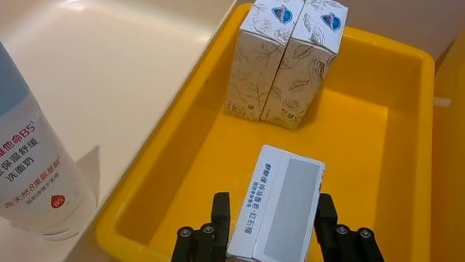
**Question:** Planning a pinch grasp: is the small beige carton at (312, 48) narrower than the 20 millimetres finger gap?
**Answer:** No

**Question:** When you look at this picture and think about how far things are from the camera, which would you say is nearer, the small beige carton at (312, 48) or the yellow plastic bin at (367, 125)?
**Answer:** small beige carton

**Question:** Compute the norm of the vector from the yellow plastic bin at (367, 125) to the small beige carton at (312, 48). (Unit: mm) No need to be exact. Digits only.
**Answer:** 126

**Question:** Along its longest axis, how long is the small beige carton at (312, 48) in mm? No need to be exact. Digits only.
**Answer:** 111

